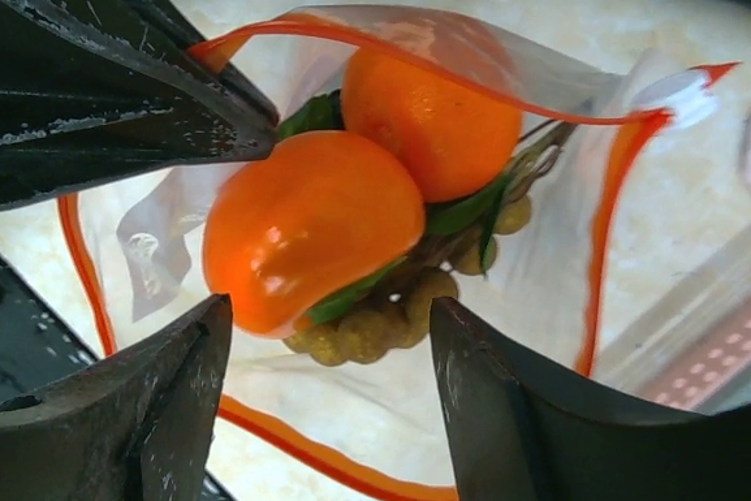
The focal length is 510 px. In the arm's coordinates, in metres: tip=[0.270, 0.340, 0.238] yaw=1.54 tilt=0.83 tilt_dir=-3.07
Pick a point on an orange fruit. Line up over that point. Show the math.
Orange fruit: at (453, 135)
Spot straight below the gripper: (339, 285)
Error right in the image ~ 0.038 m
Error up in the image ~ 0.052 m
Image right, in the arm's axes = (cos(yaw), sin(yaw)) = (cos(1.54), sin(1.54)) = (0.031, 1.000)
Image up, in the arm's axes = (-sin(yaw), cos(yaw)) = (-1.000, 0.031)
Move = error right * image right + error up * image up = 0.038 * (0.031, 1.000) + 0.052 * (-1.000, 0.031) = (-0.051, 0.040) m
New position = tip + move = (0.270, 0.340) + (-0.051, 0.040) = (0.219, 0.380) m
Distance to move = sqrt((-0.051)**2 + 0.040**2) = 0.065 m
Lined up before the move (within 0.02 m)? 0.065 >= 0.02, so no
